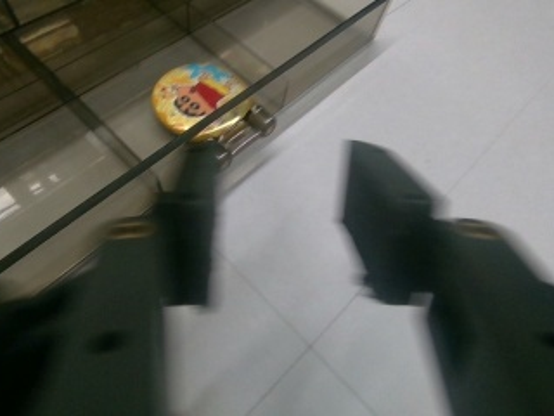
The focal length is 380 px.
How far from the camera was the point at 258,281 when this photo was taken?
137 millimetres

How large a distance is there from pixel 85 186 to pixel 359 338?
0.388 feet

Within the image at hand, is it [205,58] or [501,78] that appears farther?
[501,78]

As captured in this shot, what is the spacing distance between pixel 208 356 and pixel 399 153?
0.118m

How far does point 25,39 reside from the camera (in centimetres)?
13.5

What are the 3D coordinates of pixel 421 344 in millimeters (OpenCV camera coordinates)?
(51, 48, 134)

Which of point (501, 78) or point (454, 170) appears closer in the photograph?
point (454, 170)

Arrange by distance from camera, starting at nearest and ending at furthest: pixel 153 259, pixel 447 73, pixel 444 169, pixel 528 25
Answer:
pixel 153 259
pixel 444 169
pixel 447 73
pixel 528 25

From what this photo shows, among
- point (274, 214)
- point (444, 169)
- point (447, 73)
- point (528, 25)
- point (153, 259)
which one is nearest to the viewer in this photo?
point (153, 259)

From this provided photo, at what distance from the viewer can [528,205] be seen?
170mm

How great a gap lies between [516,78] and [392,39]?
7.0 cm

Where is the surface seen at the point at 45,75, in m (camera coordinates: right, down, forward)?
(-0.095, -0.054, 0.149)

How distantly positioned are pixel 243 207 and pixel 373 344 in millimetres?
69

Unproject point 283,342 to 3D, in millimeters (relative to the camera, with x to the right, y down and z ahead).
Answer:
(2, 46, 128)

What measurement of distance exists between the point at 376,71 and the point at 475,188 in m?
0.076

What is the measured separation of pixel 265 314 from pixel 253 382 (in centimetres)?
2.2

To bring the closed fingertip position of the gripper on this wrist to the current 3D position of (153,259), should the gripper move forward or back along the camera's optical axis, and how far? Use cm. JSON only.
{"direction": "back", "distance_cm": 3.8}

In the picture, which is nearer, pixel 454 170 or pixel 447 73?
pixel 454 170

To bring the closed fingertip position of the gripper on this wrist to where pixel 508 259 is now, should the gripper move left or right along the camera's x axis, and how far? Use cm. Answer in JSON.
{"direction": "right", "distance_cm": 4.2}

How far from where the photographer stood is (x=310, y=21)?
0.210 meters

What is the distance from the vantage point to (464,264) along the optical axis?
0.068 m

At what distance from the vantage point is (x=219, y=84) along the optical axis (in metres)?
0.172

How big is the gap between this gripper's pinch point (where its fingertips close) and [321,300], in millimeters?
50

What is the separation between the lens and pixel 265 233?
0.479 feet

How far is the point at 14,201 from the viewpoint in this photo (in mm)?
138

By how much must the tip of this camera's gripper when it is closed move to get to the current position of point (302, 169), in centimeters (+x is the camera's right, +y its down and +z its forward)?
(1.1, -1.2, 5.4)

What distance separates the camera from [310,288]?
138 millimetres
